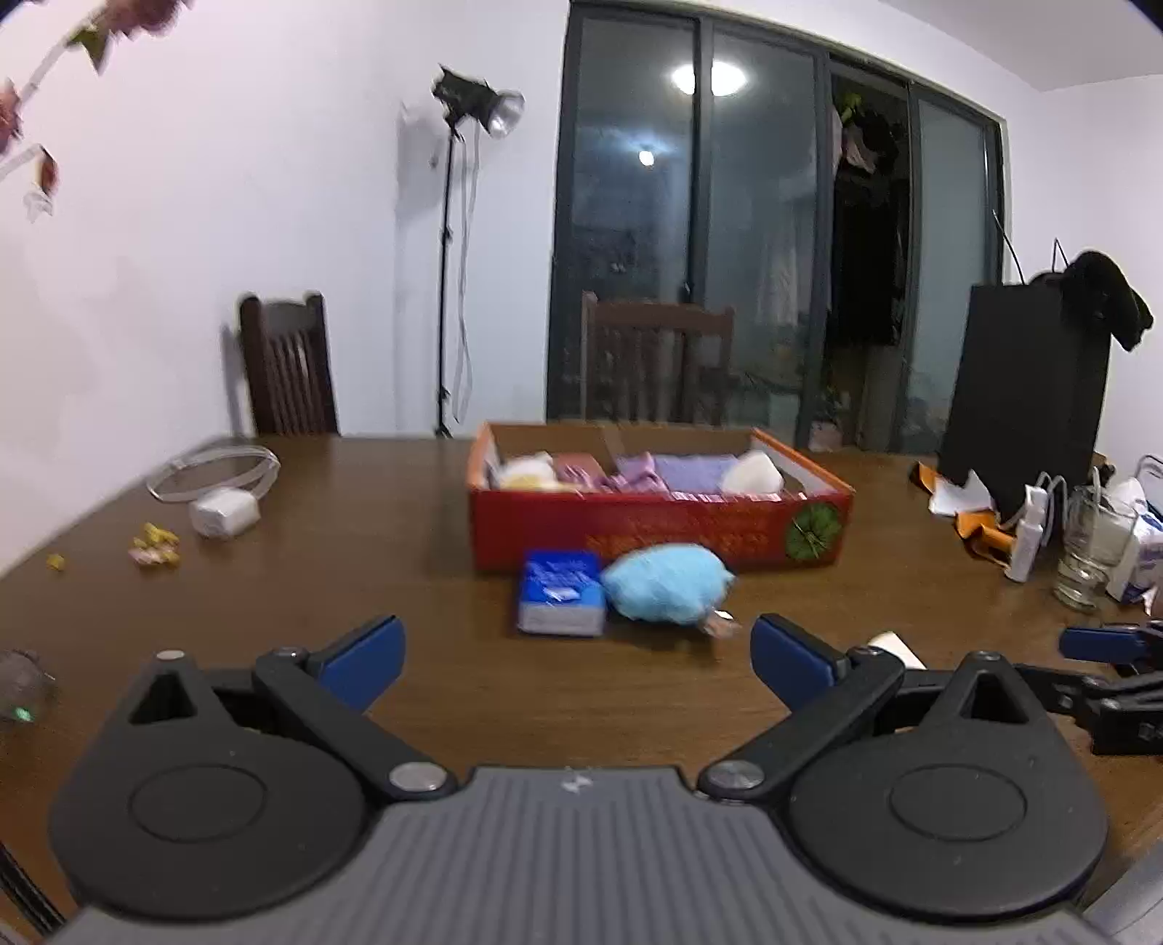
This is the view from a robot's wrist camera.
Operator: Can you work out the 3D position of the blue plush toy relative to the camera? Please use x right, y down, z forward and give the numbers in centimetres.
Robot: (5.7, 6.1, 34.9)
Operator: Determine the vector, in centimetres, from the camera's origin to the blue tissue pack, with components along x right, y down, z forward.
Robot: (-1.1, 6.7, 35.5)
